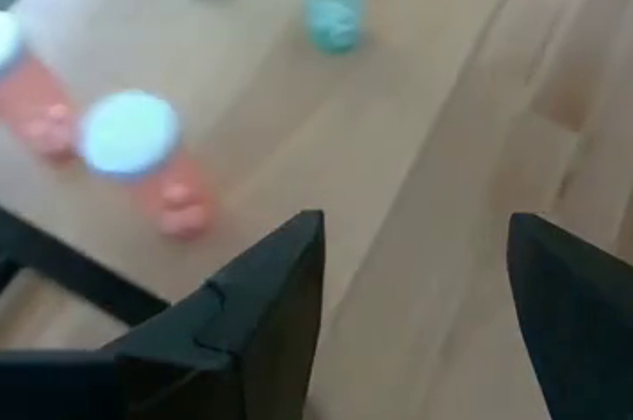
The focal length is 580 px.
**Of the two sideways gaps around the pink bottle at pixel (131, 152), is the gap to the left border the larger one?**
No

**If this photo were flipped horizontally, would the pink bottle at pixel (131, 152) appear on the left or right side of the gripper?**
Right

